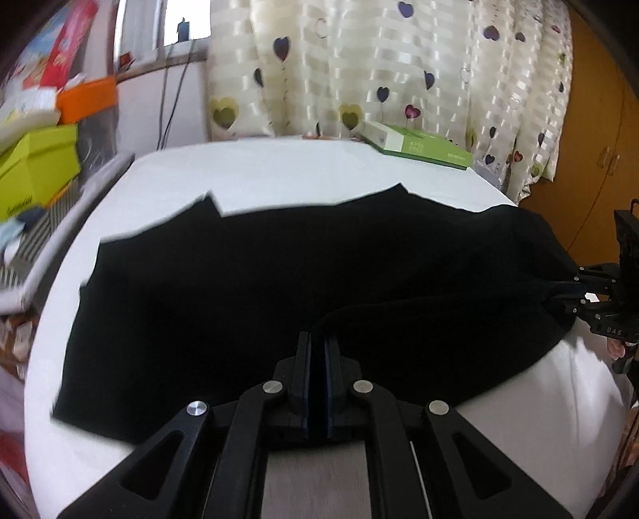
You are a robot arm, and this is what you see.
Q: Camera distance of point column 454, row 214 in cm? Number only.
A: 24.2
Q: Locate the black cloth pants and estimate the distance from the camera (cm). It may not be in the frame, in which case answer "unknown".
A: column 280, row 288, 14.4 centimetres
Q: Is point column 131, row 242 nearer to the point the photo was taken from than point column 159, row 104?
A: yes
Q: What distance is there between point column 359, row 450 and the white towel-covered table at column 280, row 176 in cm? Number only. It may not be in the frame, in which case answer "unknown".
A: 29.3
